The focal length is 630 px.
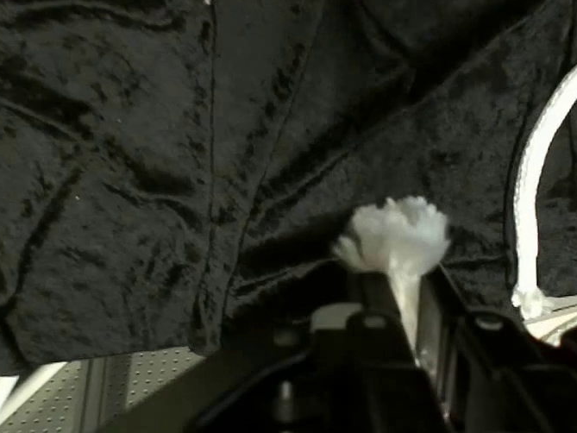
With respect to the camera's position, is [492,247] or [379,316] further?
[492,247]

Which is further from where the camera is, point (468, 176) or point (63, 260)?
point (63, 260)

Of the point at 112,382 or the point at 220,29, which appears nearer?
the point at 220,29

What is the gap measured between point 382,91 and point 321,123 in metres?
0.042

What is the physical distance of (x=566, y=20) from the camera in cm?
36.3

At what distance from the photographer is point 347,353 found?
116 mm

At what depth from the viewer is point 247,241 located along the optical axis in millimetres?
441

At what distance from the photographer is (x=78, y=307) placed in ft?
1.540

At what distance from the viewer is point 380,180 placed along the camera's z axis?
0.416 m

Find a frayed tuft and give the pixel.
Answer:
(394, 235)

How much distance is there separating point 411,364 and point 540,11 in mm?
313

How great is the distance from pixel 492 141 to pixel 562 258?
4.54 inches

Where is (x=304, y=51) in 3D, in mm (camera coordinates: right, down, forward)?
(9, -96, 364)

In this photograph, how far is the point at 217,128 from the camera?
39.6cm

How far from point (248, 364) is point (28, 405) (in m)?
1.229

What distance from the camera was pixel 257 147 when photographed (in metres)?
0.399

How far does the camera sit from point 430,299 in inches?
6.11

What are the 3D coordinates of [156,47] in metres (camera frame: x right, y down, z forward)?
(-0.077, -0.098, 0.366)
